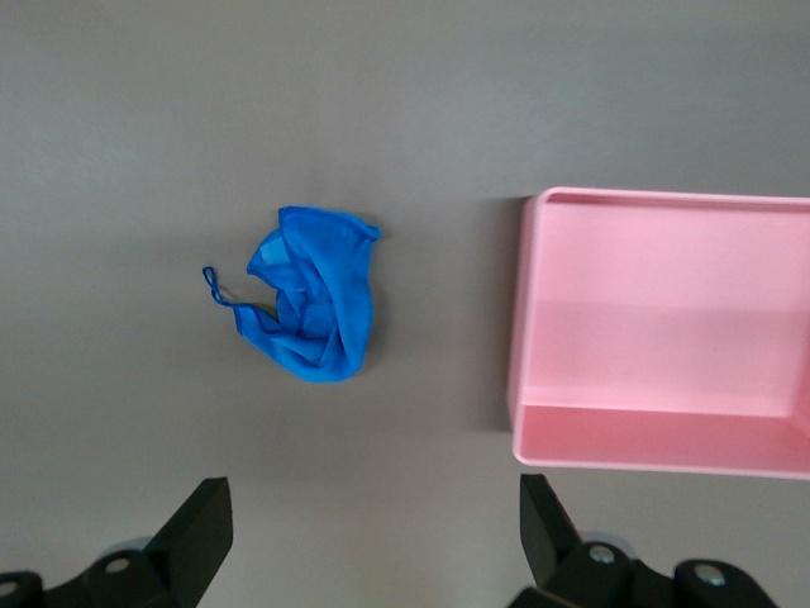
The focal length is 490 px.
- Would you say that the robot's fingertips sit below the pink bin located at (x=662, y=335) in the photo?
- Yes.
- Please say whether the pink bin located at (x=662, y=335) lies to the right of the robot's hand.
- Yes
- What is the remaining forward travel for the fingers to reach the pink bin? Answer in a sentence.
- The remaining forward travel before the fingers are even with the pink bin is 33.0 cm.
